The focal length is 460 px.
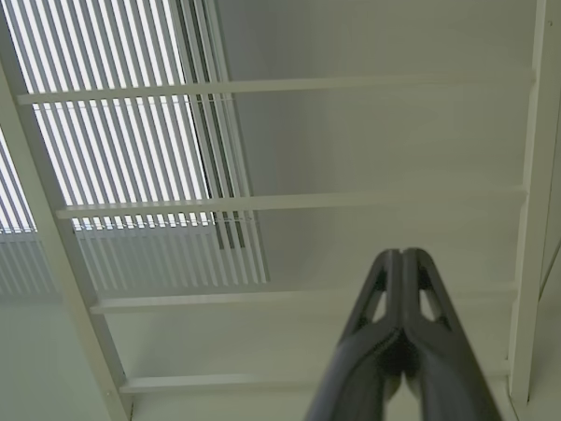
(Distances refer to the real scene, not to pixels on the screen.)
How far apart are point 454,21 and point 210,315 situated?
841mm

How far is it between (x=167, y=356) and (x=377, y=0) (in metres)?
0.89

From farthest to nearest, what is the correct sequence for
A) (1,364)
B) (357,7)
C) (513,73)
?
1. (1,364)
2. (357,7)
3. (513,73)

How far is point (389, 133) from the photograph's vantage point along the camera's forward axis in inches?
38.00

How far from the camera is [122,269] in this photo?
120.0 cm

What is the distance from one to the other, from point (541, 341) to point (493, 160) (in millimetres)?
408

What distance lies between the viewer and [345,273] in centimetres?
108.7

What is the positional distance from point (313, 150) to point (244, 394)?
0.56 metres

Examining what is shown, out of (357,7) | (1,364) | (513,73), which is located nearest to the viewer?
(513,73)

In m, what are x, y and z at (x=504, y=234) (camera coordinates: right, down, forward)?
(0.506, 0.054, 0.957)

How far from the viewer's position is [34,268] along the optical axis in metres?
1.33

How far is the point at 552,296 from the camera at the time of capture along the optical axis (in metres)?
0.91

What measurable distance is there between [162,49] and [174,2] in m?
0.09

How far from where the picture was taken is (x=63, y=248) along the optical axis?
3.103ft

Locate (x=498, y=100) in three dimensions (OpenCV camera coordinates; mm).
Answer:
(450, -232, 882)

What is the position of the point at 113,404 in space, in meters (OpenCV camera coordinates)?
(-0.352, 0.422, 1.077)

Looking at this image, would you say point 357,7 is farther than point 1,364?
No

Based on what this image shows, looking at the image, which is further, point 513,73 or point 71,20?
point 71,20

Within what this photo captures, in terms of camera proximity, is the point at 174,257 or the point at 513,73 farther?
the point at 174,257

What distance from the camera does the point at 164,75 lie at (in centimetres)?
98.6

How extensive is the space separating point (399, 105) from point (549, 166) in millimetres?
363

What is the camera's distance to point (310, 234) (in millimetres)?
1076

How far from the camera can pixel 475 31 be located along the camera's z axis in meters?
0.85
